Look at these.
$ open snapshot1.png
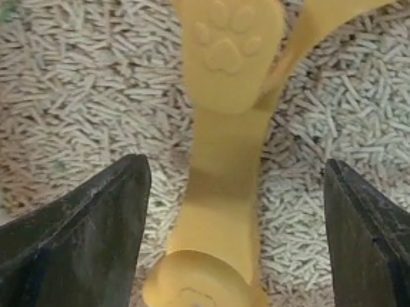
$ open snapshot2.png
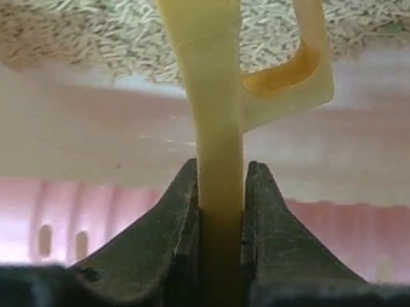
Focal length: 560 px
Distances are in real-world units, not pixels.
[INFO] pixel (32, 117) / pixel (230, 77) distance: 18.1cm
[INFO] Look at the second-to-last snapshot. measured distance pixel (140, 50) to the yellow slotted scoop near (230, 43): 5.0cm
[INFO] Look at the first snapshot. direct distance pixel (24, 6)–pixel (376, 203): 10.7cm
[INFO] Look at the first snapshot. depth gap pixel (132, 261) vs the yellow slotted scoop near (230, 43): 2.7cm
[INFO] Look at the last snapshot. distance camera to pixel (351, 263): 17.5cm
